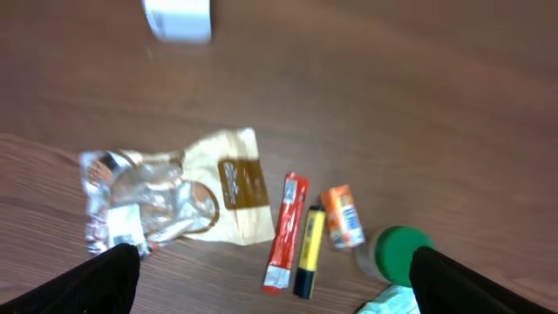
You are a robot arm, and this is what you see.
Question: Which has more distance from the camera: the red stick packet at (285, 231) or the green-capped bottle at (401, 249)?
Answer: red stick packet

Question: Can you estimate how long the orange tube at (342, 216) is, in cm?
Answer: 7

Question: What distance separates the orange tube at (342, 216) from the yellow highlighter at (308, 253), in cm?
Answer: 7

